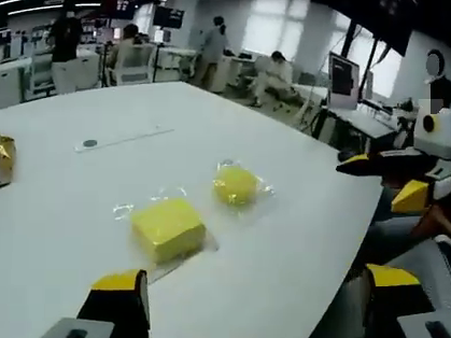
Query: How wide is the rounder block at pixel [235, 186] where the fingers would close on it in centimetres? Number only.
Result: 8.4
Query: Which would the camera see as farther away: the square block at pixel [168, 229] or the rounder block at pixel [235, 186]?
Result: rounder block
